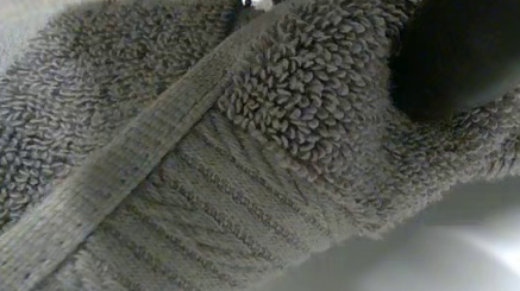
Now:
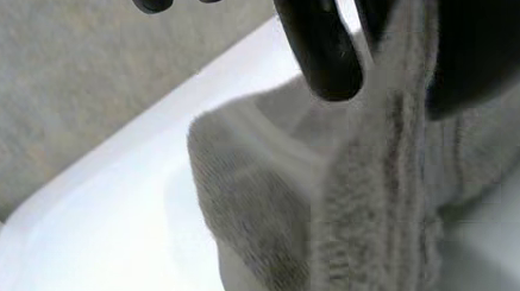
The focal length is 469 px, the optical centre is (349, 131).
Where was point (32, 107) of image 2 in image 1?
out of view
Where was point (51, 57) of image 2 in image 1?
out of view
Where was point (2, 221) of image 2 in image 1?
out of view
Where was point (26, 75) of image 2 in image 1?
out of view
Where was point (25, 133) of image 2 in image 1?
out of view
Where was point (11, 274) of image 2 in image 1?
out of view
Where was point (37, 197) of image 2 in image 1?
out of view
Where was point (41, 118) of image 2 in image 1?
out of view
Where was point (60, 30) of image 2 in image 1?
out of view
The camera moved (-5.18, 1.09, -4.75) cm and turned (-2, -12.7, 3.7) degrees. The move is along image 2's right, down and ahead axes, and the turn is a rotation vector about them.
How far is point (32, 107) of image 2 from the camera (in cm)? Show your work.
Match in image 1: out of view, so can't triangulate
Depth ~ 61.9 cm
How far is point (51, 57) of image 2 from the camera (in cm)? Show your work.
Match in image 1: out of view, so can't triangulate
Depth ~ 61.2 cm
